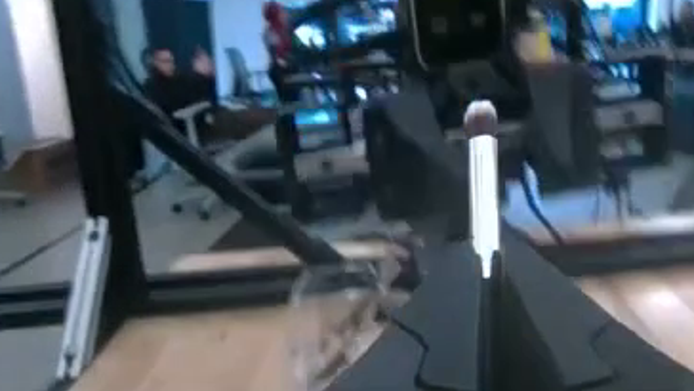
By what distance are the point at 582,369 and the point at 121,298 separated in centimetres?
65.4

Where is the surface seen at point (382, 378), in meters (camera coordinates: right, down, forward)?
(0.004, 0.018, 0.062)

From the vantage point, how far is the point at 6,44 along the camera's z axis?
5.05 meters

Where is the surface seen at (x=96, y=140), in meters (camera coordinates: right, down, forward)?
(-0.238, -0.054, 0.627)

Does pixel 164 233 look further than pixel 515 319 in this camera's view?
Yes

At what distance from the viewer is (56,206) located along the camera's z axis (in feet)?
15.84

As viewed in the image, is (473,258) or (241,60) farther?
(241,60)

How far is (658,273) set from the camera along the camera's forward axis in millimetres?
640

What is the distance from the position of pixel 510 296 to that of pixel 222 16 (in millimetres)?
5340

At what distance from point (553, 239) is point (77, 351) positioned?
51.2cm

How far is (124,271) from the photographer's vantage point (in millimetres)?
661

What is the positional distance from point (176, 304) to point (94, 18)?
0.965 feet

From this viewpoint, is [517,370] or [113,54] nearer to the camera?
[517,370]

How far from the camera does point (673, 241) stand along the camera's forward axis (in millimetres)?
685

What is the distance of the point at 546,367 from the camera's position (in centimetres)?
6.9

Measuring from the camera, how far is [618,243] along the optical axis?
27.72 inches

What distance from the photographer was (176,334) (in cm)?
63.0

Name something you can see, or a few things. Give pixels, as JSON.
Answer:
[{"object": "brush", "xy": [479, 182]}]
